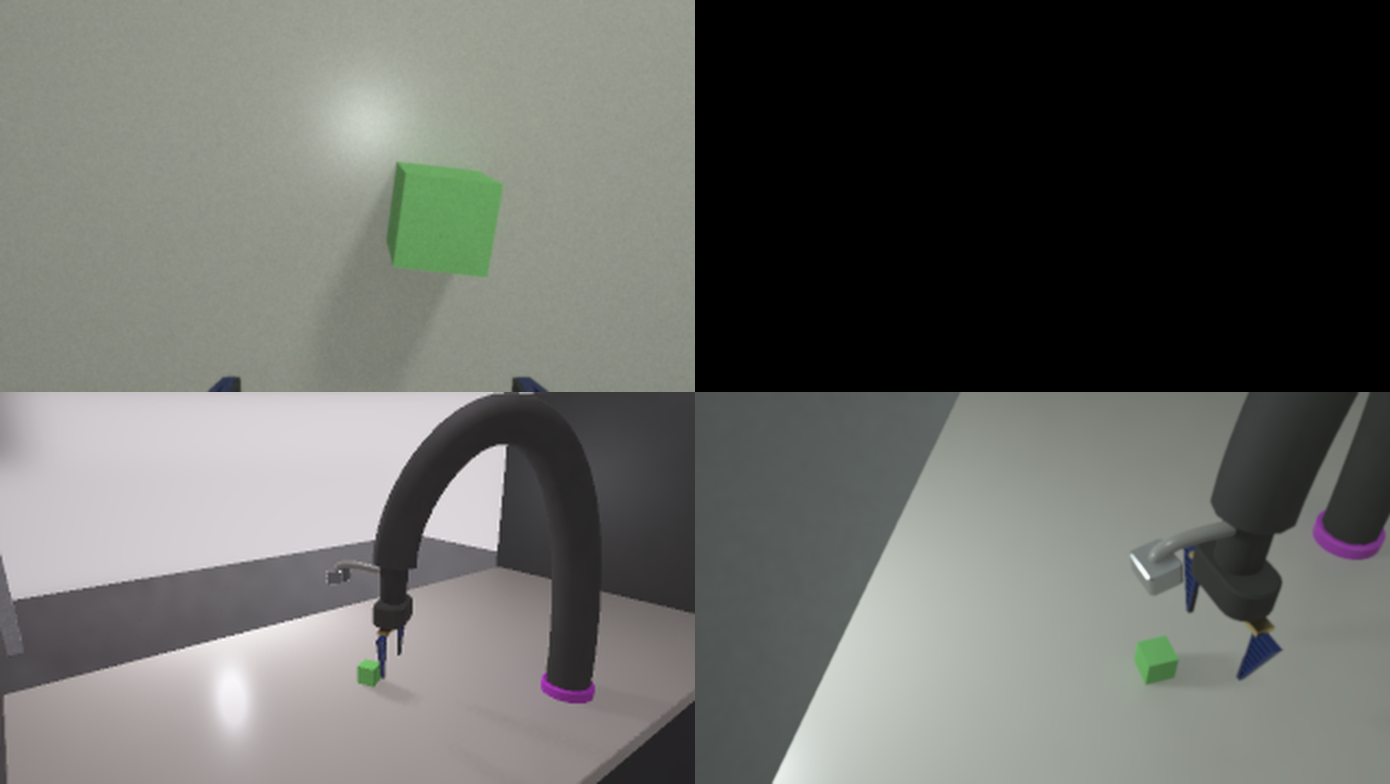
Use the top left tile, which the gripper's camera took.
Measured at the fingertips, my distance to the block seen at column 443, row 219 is 6.2 centimeters.
